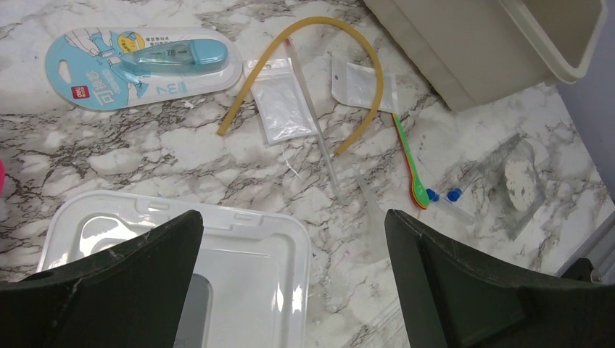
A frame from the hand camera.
So that the arms' paths don't cross, which object should the right-hand arm in the image handle, the amber rubber tubing located at [310, 21] or the correction-tape card located at [118, 68]?
the amber rubber tubing
If the correction-tape card located at [118, 68] started tipping sideways toward the amber rubber tubing located at [310, 21], which side of the correction-tape card located at [118, 68], left or right as the camera sees it, would need a brace?
right
